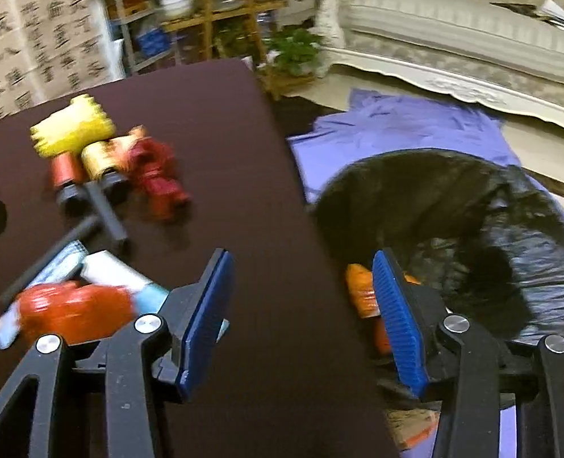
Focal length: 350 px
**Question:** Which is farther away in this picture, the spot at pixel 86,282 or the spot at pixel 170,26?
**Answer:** Between the spot at pixel 86,282 and the spot at pixel 170,26, the more distant from the lens is the spot at pixel 170,26.

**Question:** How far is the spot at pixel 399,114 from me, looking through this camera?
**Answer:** The spot at pixel 399,114 has a depth from the camera of 141.6 centimeters.

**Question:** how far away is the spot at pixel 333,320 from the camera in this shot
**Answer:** The spot at pixel 333,320 sits 16.9 centimeters from the camera.

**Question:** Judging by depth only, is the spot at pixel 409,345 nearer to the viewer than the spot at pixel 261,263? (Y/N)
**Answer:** Y.

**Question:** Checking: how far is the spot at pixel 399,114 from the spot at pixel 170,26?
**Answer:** distance from the spot at pixel 399,114 to the spot at pixel 170,26 is roughly 105.2 centimeters

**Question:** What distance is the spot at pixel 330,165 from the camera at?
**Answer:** The distance between the lens and the spot at pixel 330,165 is 122.9 centimeters.

